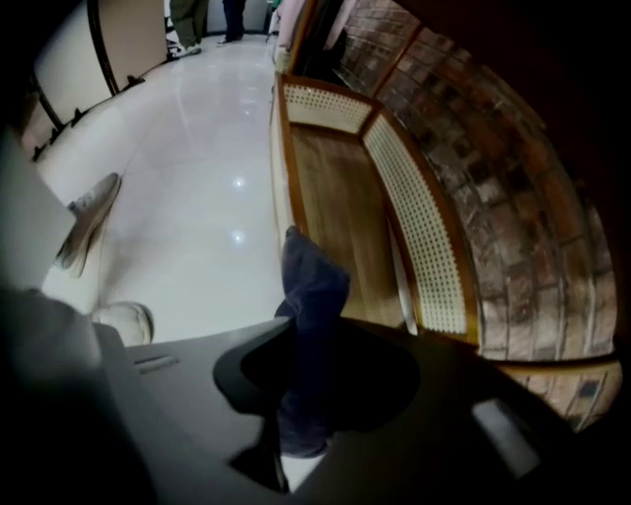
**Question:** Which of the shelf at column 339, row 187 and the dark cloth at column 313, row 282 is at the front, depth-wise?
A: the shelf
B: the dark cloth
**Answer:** B

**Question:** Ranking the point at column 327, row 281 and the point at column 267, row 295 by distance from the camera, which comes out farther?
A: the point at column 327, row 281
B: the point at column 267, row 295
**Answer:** B

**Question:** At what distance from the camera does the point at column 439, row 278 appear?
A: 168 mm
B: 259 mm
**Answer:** B

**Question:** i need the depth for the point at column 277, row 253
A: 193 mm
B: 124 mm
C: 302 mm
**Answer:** C

